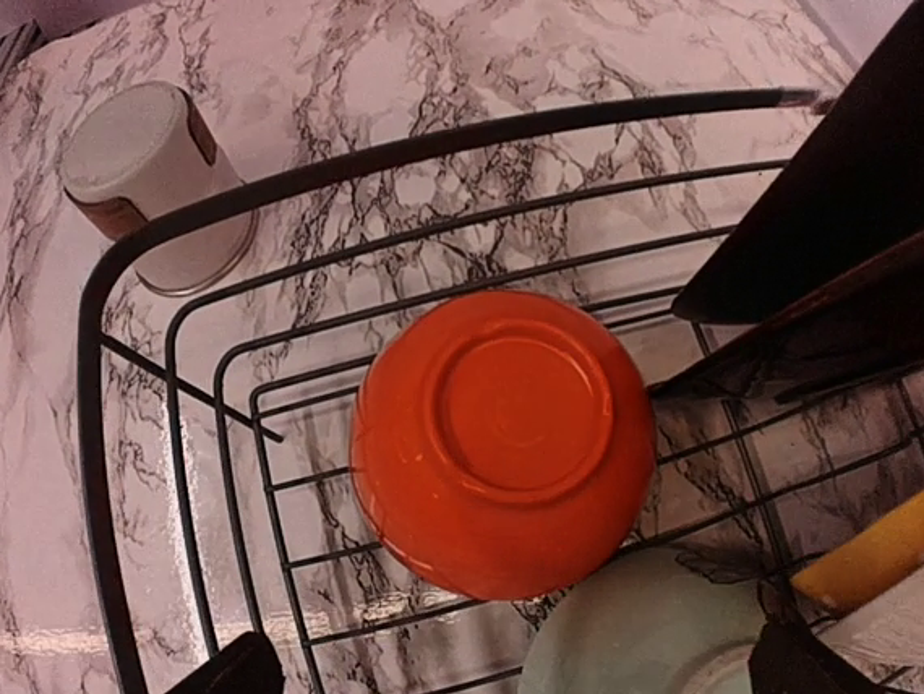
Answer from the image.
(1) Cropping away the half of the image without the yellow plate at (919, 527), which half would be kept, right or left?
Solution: right
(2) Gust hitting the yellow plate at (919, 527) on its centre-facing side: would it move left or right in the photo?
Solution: right
